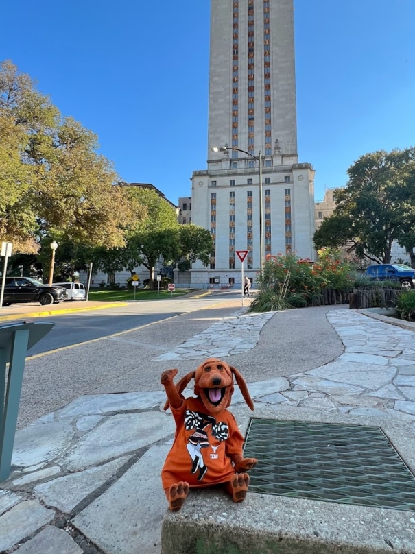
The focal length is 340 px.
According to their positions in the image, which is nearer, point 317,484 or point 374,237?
point 317,484

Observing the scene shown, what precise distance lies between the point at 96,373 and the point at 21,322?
8.19ft

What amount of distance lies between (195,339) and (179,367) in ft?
7.32

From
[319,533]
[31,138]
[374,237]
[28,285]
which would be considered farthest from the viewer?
[374,237]

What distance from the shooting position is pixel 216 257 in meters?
62.2

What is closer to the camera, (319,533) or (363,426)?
(319,533)

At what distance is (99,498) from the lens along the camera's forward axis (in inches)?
68.7

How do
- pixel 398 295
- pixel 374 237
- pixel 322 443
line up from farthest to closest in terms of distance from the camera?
1. pixel 374 237
2. pixel 398 295
3. pixel 322 443

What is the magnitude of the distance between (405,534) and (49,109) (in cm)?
2062

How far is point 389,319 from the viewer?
25.1 feet

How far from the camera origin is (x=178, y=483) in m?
1.25

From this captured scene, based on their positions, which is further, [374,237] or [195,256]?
[195,256]

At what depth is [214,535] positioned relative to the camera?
3.68ft

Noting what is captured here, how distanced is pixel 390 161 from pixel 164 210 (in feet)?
88.8

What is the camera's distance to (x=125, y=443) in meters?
2.33

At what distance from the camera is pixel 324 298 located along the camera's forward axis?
1194 centimetres

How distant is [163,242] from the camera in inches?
1441

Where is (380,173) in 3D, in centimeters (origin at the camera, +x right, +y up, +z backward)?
(1805, 1081, -3378)

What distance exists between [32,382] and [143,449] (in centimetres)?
234

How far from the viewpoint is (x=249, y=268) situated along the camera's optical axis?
59939mm

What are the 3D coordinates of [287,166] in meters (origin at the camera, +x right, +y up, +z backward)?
(14.55, 20.17, -59.94)

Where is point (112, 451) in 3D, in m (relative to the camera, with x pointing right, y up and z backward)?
(-0.57, -1.05, -2.23)

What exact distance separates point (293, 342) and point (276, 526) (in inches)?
181
